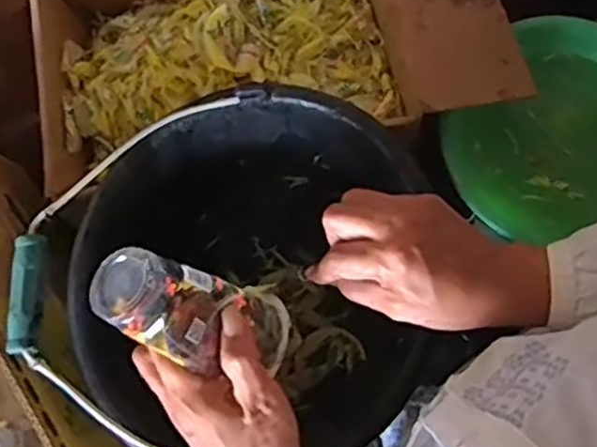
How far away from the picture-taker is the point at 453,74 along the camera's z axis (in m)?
0.65

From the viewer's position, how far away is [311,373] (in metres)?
0.67

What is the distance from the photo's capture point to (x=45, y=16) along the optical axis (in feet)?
2.32

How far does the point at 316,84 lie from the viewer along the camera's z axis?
69.7 centimetres

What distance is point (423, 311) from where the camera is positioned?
0.44 meters

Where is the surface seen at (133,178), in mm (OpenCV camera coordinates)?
(-123, -37, 563)

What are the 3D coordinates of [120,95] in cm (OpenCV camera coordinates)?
(-16.8, -12.7, 69.9)

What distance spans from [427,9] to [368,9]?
0.08 meters

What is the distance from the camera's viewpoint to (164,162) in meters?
0.57

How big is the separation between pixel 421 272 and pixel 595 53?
16.28 inches

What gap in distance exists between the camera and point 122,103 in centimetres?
69.8

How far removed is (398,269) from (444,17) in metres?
0.33

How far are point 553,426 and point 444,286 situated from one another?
135 mm

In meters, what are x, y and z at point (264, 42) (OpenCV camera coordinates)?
(-0.033, -0.188, 0.723)

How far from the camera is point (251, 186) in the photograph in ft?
2.31

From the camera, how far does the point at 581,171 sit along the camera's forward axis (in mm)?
691

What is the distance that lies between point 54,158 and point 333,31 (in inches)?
11.43
